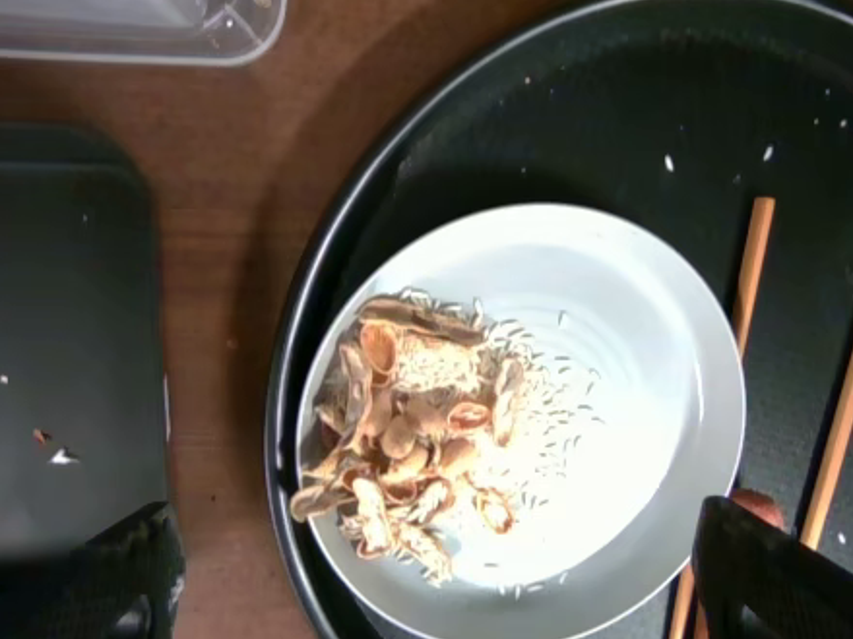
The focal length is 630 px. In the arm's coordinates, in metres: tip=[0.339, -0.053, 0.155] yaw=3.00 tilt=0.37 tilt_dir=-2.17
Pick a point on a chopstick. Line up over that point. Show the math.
Chopstick: pixel (762, 206)
Spot straight below the gripper: (376, 348)
Error right in the picture ≈ 0.169 m
Error up in the picture ≈ 0.057 m
Picture right, in the arm's axes = (cos(yaw), sin(yaw)) = (cos(3.00), sin(3.00)) = (-0.990, 0.141)
Picture up, in the arm's axes = (-sin(yaw), cos(yaw)) = (-0.141, -0.990)
Move = error right · picture right + error up · picture up = 0.169 · (-0.990, 0.141) + 0.057 · (-0.141, -0.990) = (-0.175, -0.033) m
New position = tip + move = (0.339, -0.053) + (-0.175, -0.033) = (0.164, -0.086) m
Length of the move = √((-0.175)² + (-0.033)²) = 0.178 m
Lined up before the move (within 0.02 m)? 0.178 ≥ 0.02, so no
